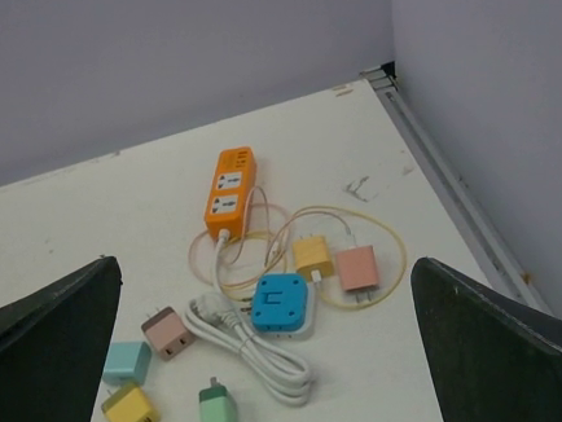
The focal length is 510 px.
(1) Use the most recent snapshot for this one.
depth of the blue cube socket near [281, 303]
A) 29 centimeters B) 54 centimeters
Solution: B
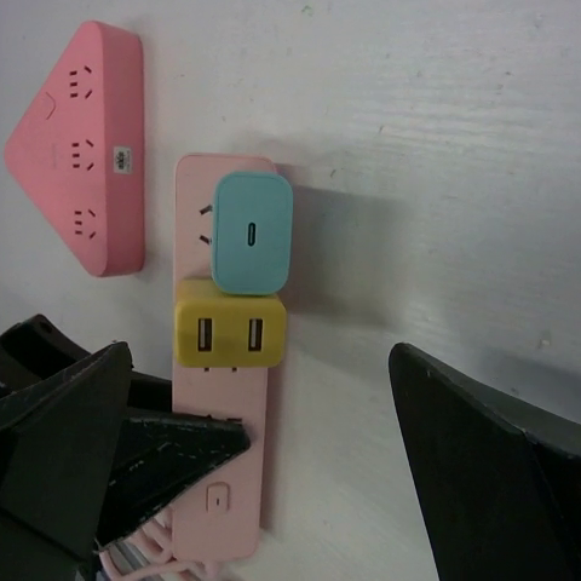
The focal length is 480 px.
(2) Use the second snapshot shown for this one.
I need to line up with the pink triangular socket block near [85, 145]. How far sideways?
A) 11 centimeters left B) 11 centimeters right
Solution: A
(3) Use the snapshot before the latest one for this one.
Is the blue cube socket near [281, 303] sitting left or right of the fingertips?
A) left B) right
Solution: B
